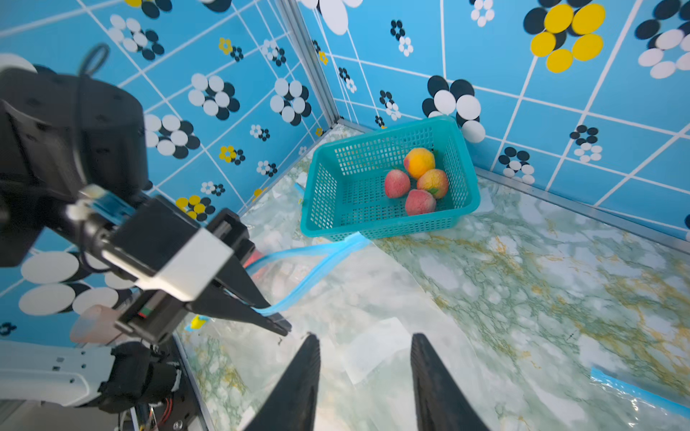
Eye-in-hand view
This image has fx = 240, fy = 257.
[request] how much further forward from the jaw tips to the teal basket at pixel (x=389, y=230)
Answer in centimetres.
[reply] 36.8
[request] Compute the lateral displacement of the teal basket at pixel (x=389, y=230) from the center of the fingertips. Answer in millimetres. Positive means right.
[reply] +60
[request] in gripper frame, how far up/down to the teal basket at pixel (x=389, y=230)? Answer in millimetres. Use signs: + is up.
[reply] -169
